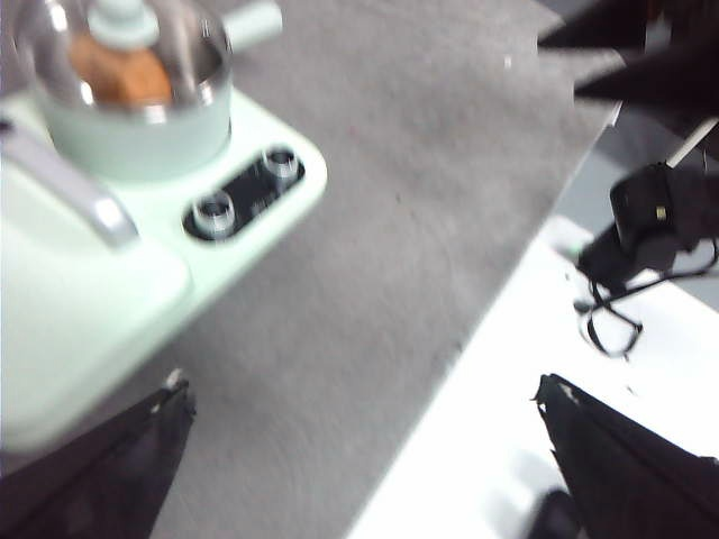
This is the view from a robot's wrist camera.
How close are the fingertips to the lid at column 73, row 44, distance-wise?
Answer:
I'd put it at 0.407 meters.
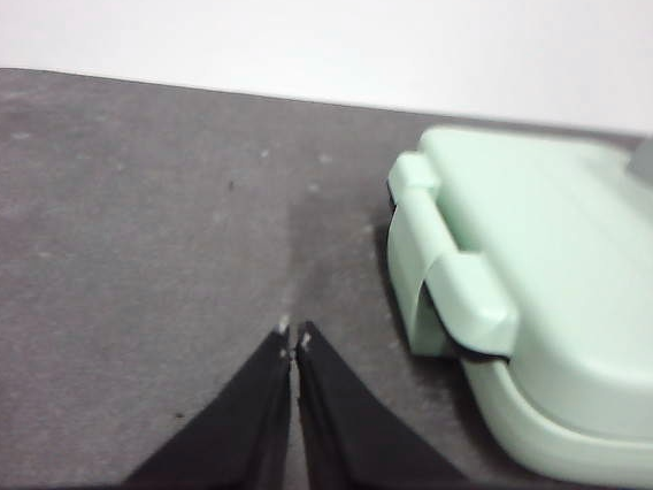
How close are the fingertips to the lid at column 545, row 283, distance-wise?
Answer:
I'd put it at 0.163 meters.
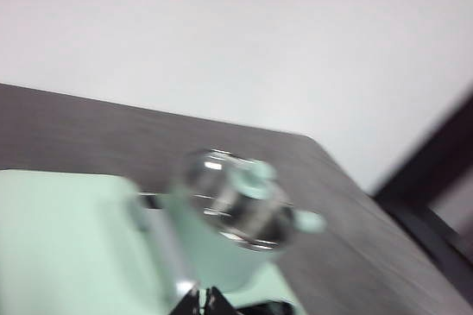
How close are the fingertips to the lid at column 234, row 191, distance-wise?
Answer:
I'd put it at 0.324 meters.
